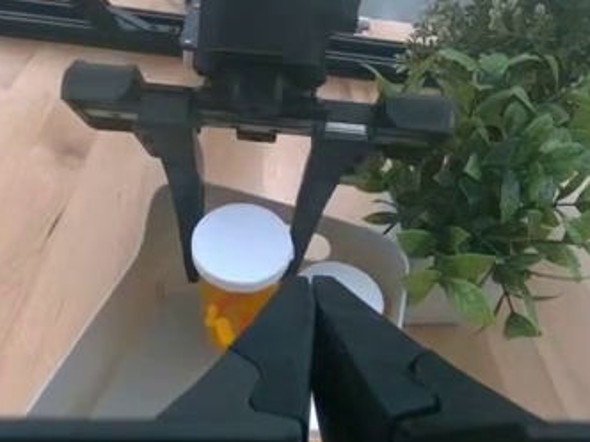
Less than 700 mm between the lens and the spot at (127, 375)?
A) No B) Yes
B
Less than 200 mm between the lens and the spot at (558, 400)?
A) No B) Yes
A
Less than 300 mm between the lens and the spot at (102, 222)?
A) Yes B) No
B
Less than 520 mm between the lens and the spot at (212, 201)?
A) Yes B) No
A
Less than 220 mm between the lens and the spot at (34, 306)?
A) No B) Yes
A
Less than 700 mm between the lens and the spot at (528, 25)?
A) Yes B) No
A
